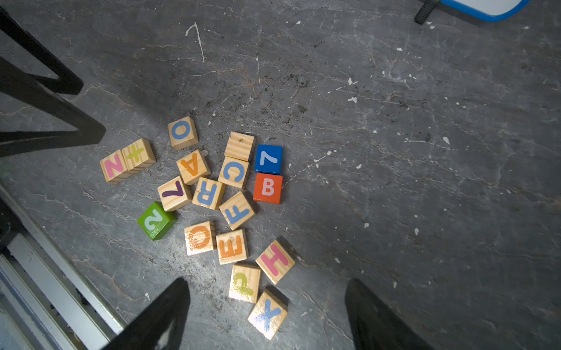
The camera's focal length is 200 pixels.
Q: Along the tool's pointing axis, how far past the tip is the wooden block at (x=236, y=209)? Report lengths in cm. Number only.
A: 11.4
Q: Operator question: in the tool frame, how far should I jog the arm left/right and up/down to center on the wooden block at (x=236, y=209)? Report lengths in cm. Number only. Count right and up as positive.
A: (-3.8, -4.0)
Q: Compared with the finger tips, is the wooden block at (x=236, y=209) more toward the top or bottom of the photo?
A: top
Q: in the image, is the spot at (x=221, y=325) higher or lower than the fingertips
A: lower
